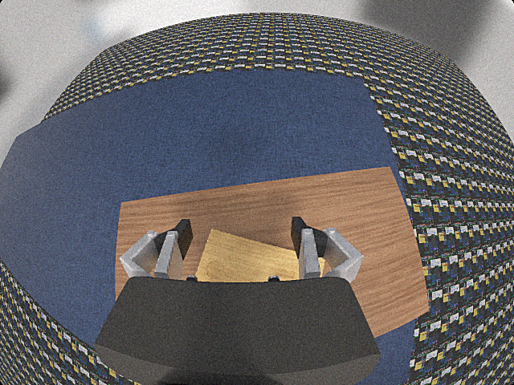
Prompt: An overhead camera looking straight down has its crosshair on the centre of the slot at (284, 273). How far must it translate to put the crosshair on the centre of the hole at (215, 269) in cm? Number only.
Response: 8.3

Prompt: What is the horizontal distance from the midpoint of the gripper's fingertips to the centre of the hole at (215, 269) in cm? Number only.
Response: 5.1

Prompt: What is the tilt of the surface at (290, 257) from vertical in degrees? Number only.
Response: 90

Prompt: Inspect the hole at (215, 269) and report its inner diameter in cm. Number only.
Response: 2.3

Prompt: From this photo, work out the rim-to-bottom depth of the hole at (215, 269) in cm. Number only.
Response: 0.3

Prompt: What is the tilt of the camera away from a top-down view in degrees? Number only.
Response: 26

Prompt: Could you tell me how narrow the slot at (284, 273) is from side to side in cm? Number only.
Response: 0.9

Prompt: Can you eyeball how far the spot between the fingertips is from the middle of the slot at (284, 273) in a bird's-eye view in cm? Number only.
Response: 4.7

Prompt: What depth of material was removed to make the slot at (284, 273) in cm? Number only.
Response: 0.4

